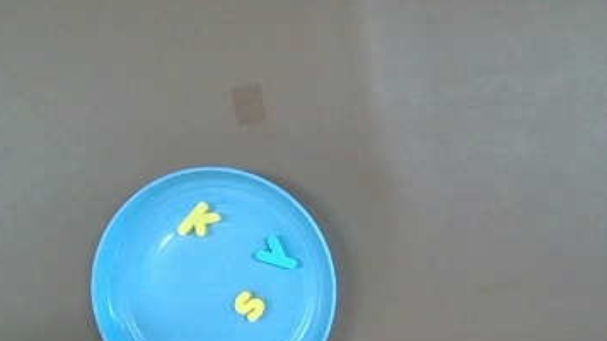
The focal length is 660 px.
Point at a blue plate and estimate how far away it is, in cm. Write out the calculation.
Position in the image: (213, 285)
Edge pixels: (91, 288), (335, 288)
Apparent span = 335 - 91 = 244 px
Physical span ~ 19.7 cm
Depth = focal length * physical span / apparent span = 660 * 19.7 / 244 = 53.3 cm
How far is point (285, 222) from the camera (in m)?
0.539
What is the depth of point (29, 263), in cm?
55.8
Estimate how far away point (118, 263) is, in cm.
53.9
